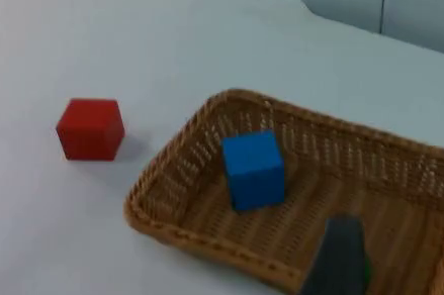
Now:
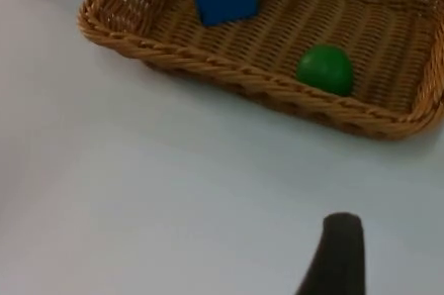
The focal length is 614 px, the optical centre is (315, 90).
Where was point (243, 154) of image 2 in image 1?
out of view
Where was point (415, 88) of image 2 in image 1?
[428, 285]
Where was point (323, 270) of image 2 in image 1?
on the gripper
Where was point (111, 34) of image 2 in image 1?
[152, 223]
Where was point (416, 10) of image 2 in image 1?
[430, 203]
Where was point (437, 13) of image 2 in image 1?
out of view
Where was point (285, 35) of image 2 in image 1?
[308, 224]
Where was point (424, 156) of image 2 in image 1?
out of view
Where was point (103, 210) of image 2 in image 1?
out of view
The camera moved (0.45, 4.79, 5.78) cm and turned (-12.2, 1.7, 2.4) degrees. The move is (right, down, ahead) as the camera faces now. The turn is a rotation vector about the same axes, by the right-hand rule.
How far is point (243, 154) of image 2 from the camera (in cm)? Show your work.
In image 1: out of view, so can't triangulate
Depth ~ 46.3 cm
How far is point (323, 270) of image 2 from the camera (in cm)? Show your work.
In image 1: it moves with the camera, so can't triangulate
Depth ~ 9.3 cm
